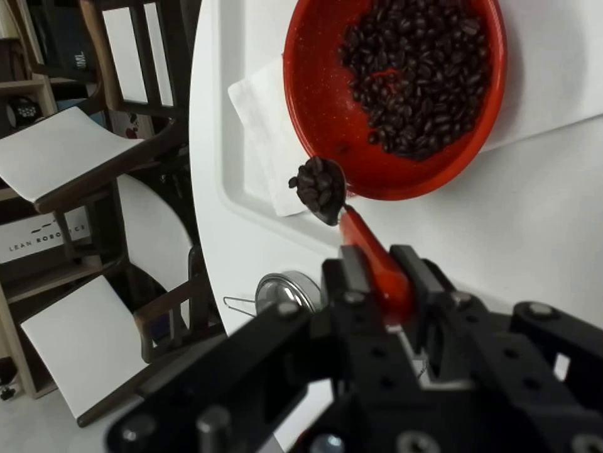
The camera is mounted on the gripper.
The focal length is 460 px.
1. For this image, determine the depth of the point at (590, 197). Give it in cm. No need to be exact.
Close to 28 centimeters.
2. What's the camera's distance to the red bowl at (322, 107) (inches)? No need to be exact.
I'd estimate 14 inches.
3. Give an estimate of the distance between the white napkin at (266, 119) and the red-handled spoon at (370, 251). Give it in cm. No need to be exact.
Best guess: 30 centimeters.
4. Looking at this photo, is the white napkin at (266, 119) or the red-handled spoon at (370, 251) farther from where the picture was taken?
Probably the white napkin.
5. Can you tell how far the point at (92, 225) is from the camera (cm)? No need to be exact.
Depth: 143 centimeters.
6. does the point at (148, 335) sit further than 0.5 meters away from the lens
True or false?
True
